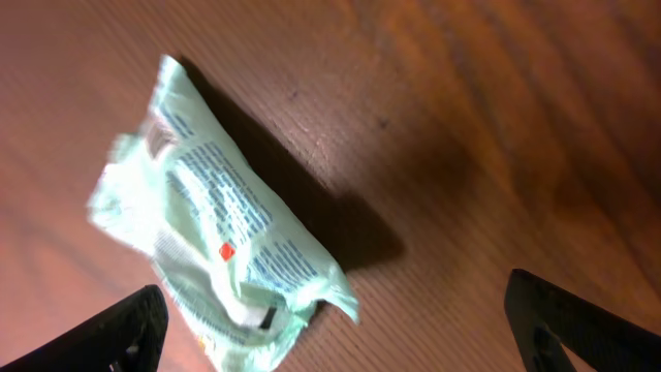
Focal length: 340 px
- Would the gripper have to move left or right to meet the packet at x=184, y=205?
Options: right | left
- left
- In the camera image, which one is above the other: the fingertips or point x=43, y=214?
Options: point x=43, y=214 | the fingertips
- point x=43, y=214
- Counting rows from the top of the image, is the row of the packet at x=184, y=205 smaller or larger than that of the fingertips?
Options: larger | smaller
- smaller
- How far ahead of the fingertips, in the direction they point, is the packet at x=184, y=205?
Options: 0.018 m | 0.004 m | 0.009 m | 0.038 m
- 0.038 m
